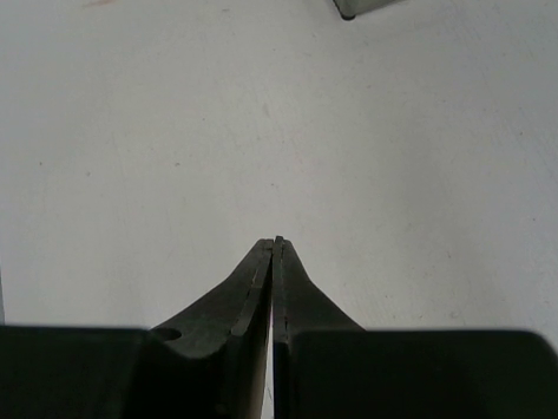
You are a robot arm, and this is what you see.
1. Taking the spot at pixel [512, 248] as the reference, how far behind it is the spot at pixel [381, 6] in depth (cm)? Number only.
7.1
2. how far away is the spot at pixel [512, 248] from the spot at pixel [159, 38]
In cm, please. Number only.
31.6
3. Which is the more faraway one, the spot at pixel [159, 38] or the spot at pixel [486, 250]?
spot at pixel [159, 38]
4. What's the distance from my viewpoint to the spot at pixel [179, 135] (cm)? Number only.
35.0
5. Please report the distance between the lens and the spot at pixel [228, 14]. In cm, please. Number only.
38.6
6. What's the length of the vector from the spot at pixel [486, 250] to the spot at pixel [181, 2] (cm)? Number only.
31.5
